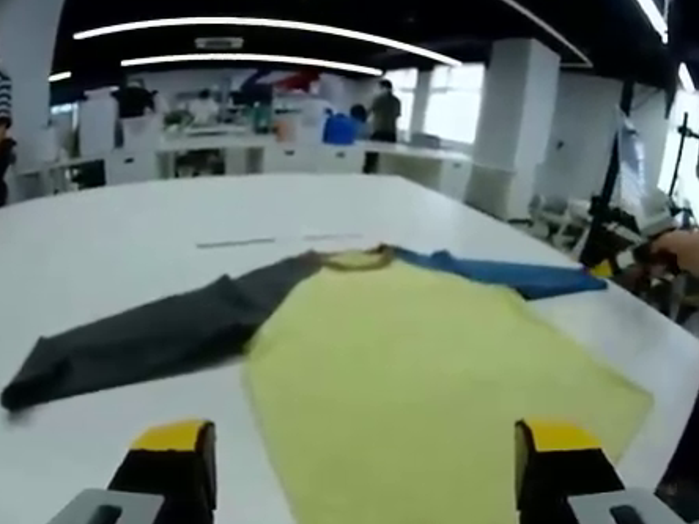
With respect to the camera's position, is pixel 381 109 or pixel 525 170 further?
pixel 381 109

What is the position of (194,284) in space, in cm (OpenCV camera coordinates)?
(-19.4, 2.5, 38.7)

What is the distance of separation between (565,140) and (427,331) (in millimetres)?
4918

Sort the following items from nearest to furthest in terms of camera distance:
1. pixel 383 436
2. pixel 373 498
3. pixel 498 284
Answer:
1. pixel 373 498
2. pixel 383 436
3. pixel 498 284

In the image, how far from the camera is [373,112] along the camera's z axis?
446.9 centimetres

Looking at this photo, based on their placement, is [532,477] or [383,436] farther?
[383,436]

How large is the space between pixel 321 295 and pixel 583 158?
4.770 metres

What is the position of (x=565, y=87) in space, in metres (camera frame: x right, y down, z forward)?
(3.124, -2.656, 3.666)

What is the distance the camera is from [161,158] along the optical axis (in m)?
2.097

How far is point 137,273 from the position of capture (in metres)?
0.395

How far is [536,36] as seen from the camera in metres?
3.165

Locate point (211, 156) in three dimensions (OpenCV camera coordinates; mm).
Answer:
(-2032, -1576, 4478)

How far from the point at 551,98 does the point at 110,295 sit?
495.7cm

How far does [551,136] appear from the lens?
4.017 meters

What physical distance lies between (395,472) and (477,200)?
4328 millimetres

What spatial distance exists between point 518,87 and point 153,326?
4.566m

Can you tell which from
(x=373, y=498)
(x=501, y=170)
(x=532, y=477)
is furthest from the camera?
(x=501, y=170)

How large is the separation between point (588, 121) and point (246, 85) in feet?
18.245

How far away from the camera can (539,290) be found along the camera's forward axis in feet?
1.480

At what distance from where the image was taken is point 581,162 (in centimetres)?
362.2

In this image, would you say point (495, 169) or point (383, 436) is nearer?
point (383, 436)

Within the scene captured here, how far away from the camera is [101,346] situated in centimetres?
25.4

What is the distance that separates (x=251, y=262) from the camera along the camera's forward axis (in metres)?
0.459
